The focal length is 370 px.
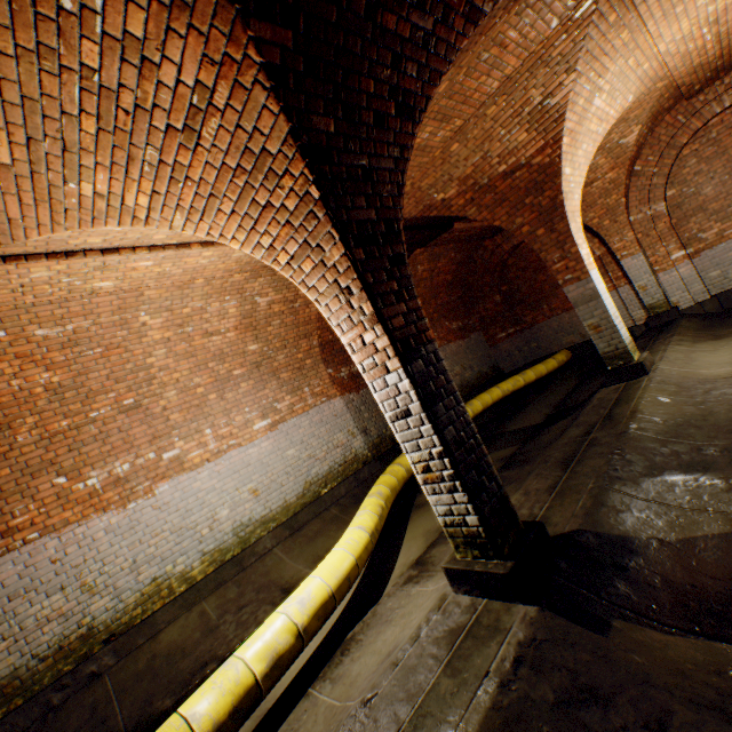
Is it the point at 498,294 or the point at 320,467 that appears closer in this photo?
the point at 320,467

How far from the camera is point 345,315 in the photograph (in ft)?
9.48

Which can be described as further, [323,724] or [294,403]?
[294,403]

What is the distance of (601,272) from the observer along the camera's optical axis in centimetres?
1007

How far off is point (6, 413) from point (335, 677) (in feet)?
16.6

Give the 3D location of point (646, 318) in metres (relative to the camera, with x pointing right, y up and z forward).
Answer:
(7.11, 1.20, 9.27)

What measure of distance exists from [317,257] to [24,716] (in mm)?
6180

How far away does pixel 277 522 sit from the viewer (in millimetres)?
6691

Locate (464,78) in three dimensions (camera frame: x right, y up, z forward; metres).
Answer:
(1.10, 3.19, 4.05)

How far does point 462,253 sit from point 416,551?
909 centimetres

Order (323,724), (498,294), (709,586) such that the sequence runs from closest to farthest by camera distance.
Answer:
(709,586) < (323,724) < (498,294)

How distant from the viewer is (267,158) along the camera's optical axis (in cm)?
242

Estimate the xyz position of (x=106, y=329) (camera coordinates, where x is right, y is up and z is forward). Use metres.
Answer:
(-3.61, 0.50, 5.10)

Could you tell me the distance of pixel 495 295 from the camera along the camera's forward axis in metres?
12.6

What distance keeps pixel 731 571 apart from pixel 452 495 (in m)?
1.79

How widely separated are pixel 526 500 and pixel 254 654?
9.46 ft

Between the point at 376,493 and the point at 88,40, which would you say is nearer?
the point at 88,40

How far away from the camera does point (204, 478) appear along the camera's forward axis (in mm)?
6199

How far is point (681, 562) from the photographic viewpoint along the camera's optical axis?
2.56 m

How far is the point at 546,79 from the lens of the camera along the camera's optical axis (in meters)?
4.54

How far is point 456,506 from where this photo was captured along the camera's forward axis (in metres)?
2.77

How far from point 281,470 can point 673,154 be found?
11.1 meters

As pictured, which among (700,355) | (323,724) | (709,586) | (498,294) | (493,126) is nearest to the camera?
(709,586)
